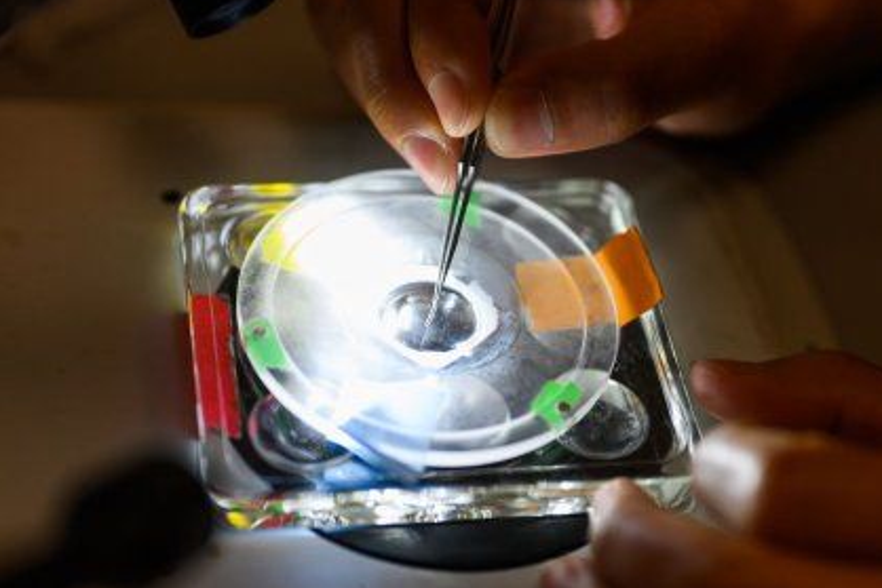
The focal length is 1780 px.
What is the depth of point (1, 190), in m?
0.369
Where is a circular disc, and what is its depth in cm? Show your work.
Pixel: (410, 353)
Endpoints: (241, 285), (612, 357)
Apparent size = sqrt((612 - 241)**2 + (357 - 285)**2) = 378 px
Actual size ~ 7.6 cm
Depth = focal length * actual size / apparent size = 1780 * 7.6 / 378 = 35.8 cm
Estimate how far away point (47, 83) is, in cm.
40.1
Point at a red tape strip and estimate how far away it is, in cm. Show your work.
Pixel: (214, 365)
Endpoints: (205, 294), (224, 433)
Apparent size = sqrt((224 - 205)**2 + (433 - 294)**2) = 140 px
Actual size ~ 2.7 cm
Depth = focal length * actual size / apparent size = 1780 * 2.7 / 140 = 34.3 cm
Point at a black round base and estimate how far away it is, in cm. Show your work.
Pixel: (469, 542)
Endpoints: (317, 532), (587, 536)
Apparent size = sqrt((587 - 317)**2 + (536 - 532)**2) = 270 px
Actual size ~ 5.0 cm
Depth = focal length * actual size / apparent size = 1780 * 5.0 / 270 = 33.0 cm
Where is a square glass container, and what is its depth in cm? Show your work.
Pixel: (429, 492)
Endpoints: (197, 374), (695, 433)
Apparent size = sqrt((695 - 197)**2 + (433 - 374)**2) = 501 px
Actual size ~ 9.6 cm
Depth = focal length * actual size / apparent size = 1780 * 9.6 / 501 = 34.1 cm
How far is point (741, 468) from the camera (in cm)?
31.2
